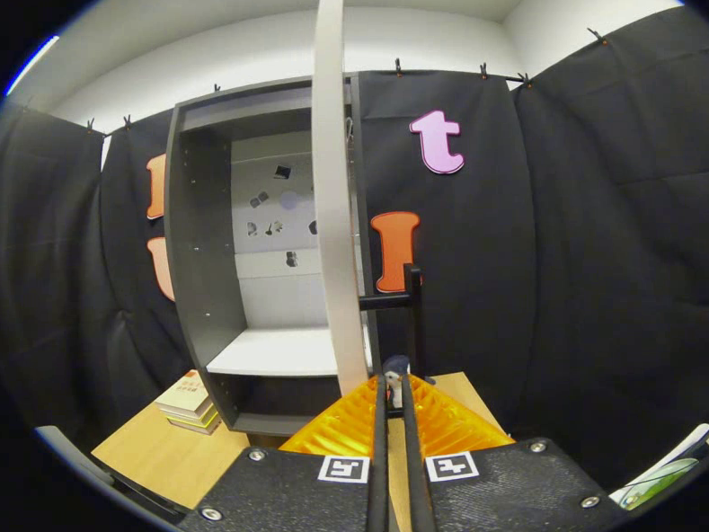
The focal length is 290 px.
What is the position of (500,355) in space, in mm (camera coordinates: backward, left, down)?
(-1003, -557, 410)

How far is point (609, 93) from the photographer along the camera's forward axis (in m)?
0.50

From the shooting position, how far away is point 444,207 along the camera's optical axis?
0.94 m

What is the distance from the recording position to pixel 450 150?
3.008 feet

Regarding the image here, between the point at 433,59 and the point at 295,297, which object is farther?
the point at 433,59

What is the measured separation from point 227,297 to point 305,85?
0.55 m

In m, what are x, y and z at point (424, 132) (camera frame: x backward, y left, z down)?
(-0.908, -0.233, -0.535)

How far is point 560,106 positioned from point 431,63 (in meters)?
0.62

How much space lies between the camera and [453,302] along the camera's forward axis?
0.97 metres

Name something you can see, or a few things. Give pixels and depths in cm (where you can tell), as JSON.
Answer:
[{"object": "dark grey shoe cabinet", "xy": [198, 263], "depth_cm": 53.7}, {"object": "black handle", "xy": [415, 307]}, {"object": "wooden table", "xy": [167, 460]}, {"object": "white shelf", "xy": [275, 352], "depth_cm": 58.0}]

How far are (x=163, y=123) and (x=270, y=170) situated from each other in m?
0.73

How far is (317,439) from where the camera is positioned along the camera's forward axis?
8.7 centimetres

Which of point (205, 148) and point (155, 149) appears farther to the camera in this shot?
point (155, 149)

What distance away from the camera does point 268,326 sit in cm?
74.4

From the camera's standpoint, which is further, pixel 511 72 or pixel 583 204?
pixel 511 72

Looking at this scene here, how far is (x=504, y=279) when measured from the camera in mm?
963

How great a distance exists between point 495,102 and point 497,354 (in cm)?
113.2

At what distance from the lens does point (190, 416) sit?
0.57 m
